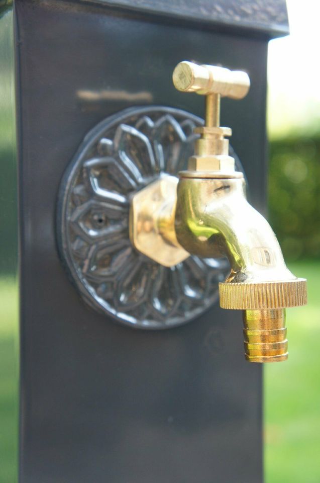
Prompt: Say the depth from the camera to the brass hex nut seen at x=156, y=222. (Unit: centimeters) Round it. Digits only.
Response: 43

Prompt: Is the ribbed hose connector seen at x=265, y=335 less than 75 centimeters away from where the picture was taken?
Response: Yes

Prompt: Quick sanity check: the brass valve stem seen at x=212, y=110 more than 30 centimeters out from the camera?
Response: Yes

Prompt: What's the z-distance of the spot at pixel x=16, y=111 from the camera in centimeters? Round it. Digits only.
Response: 40

